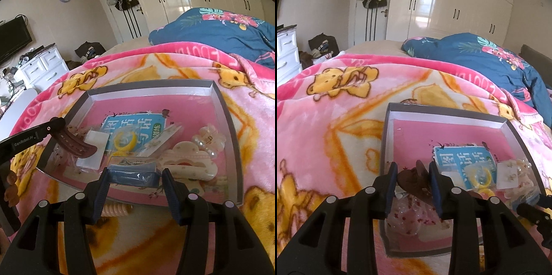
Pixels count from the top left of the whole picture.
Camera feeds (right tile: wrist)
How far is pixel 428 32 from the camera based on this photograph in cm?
177.1

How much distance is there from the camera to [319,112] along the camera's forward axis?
0.220 metres

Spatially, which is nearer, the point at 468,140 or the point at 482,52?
the point at 468,140

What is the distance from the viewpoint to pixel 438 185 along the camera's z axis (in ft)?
0.280

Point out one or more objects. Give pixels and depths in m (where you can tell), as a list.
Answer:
- yellow ring [478,178]
- grey-rimmed tray [446,111]: 0.250 m
- brown hair clip [412,182]: 0.109 m
- earring card [508,178]: 0.168 m
- white dresser [277,57]
- pink bear-print blanket [317,131]: 0.191 m

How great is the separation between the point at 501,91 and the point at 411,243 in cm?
51.8

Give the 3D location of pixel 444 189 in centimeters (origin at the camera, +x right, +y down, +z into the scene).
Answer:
(2.0, 3.5, 8.1)

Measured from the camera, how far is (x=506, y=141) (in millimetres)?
271

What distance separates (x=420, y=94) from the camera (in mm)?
331

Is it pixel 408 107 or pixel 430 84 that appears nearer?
pixel 408 107

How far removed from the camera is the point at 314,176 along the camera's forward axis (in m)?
0.142

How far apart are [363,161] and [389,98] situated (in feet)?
0.574

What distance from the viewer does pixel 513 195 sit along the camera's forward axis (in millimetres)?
153

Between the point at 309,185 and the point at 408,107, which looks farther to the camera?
the point at 408,107

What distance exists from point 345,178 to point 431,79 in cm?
37.2

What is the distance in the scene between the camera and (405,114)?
0.243 metres

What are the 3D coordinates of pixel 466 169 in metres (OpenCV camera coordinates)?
(0.081, 0.050, 0.187)

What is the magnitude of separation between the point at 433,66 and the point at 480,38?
0.332m
